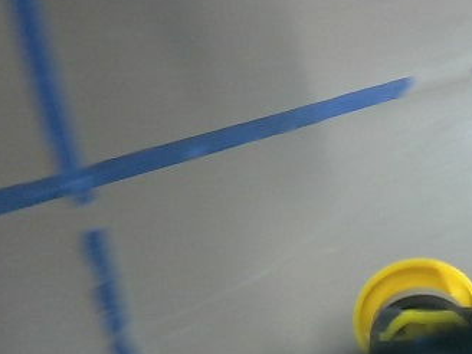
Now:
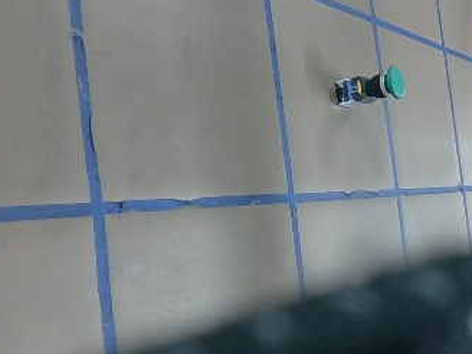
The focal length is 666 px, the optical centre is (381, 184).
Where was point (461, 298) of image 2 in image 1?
moved
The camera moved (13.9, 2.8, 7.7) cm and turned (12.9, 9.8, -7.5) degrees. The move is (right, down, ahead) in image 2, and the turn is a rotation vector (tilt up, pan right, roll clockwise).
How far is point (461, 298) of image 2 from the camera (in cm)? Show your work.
Same point in image 1: it moved, so can't triangulate
Depth ≈ 15.4 cm
